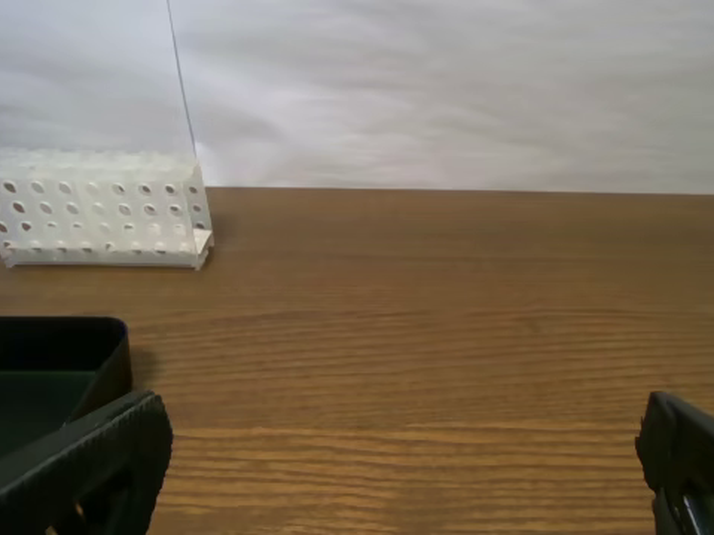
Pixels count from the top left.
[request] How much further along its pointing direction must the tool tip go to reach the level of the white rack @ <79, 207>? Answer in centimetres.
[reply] 29.7 centimetres.
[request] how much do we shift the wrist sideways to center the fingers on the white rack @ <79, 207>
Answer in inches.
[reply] 12.0 inches left.
